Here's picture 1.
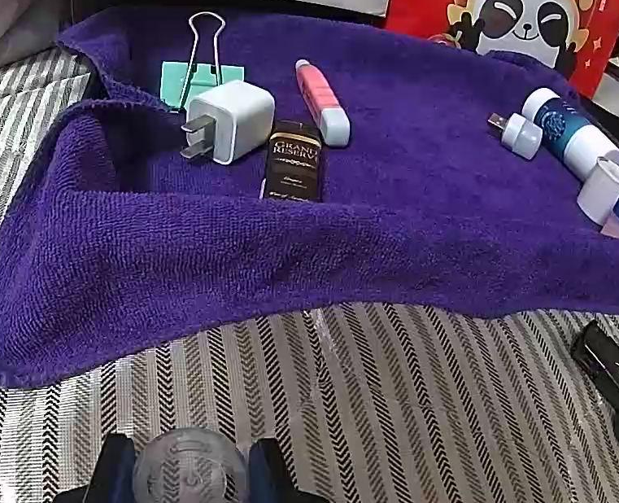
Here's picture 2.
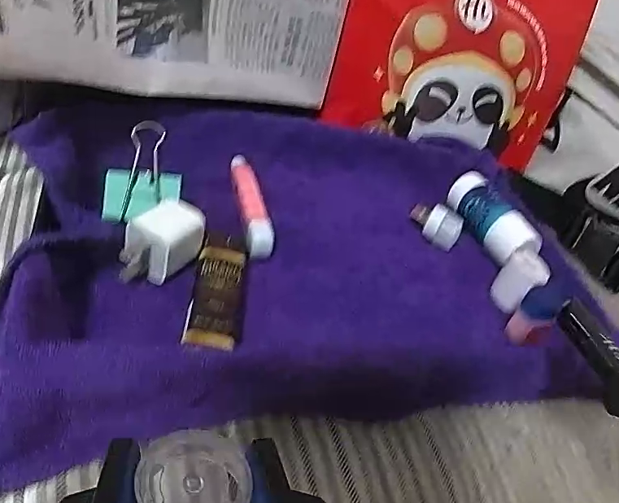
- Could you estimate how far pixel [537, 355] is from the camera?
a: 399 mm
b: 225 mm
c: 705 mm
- b
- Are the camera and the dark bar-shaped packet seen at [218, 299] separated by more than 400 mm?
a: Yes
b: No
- b
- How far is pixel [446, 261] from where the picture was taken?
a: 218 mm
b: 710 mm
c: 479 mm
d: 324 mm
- d
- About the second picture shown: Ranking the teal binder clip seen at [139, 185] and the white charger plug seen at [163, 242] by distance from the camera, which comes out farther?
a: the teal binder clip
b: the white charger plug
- a
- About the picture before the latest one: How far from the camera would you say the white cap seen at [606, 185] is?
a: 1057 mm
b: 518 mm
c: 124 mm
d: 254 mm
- d
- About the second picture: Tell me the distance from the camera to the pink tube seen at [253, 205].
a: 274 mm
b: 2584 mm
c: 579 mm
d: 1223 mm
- a
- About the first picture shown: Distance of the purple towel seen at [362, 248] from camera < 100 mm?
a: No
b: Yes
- a
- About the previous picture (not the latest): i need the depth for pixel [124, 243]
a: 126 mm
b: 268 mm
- a
